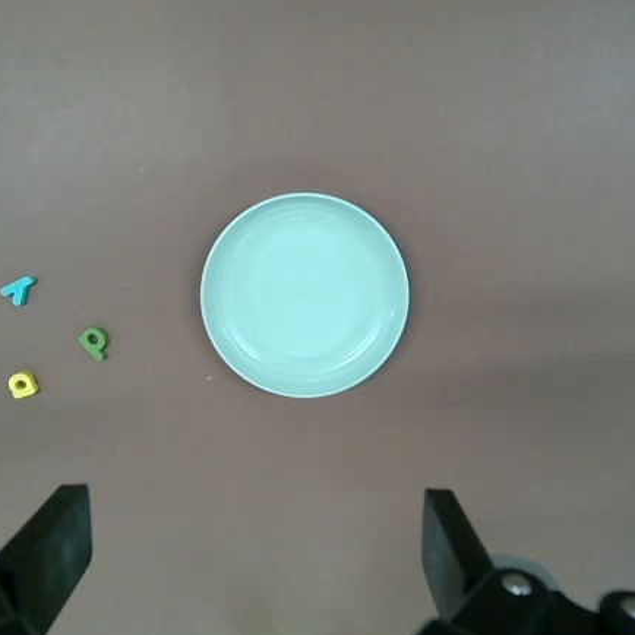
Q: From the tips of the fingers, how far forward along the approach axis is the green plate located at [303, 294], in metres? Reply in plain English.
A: Along the gripper's pointing direction, the green plate located at [303, 294] lies ahead of the fingertips by 0.399 m.
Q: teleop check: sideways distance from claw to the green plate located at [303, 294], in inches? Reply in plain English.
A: To line the gripper up with the green plate located at [303, 294], it needs to move 0.7 in right.
